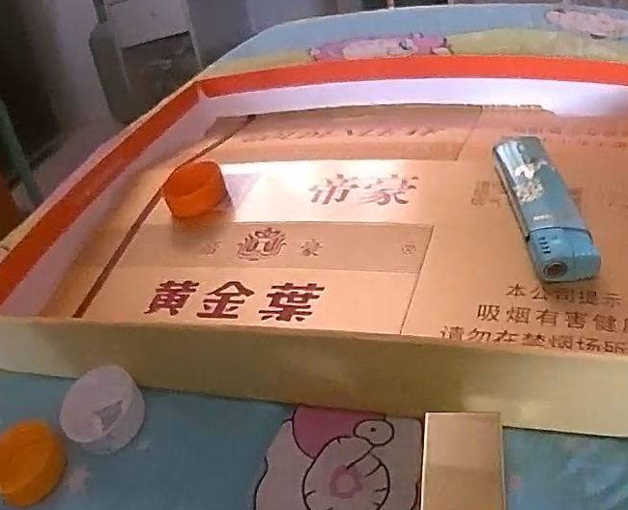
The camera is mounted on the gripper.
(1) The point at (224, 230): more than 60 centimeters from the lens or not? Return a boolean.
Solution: false
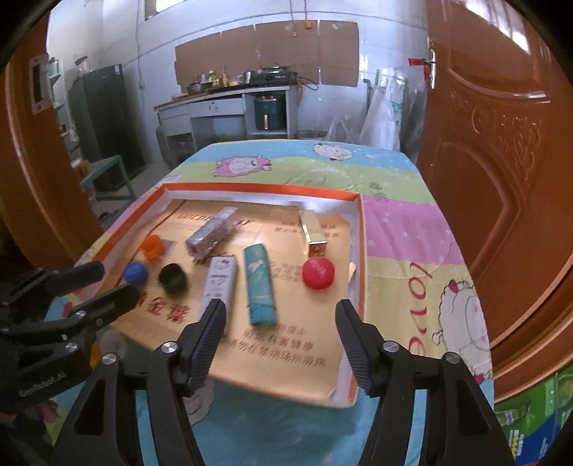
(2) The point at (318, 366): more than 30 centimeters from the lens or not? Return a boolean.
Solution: false
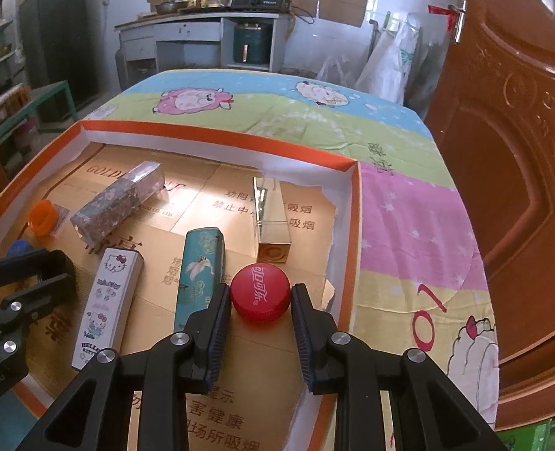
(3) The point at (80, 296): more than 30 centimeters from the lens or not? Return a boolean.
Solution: false
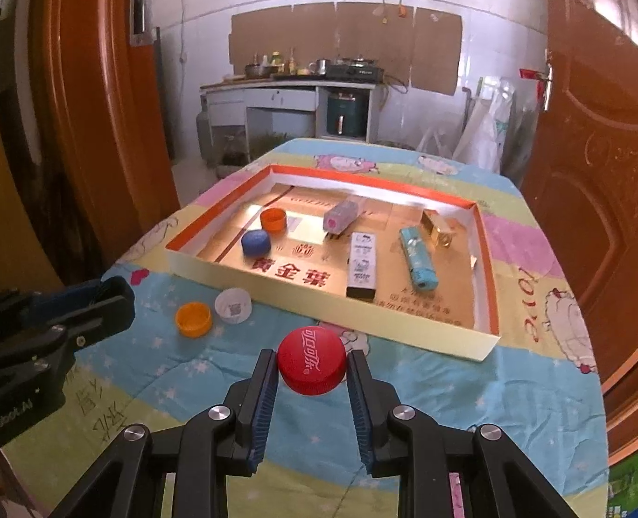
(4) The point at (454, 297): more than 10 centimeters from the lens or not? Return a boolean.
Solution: true
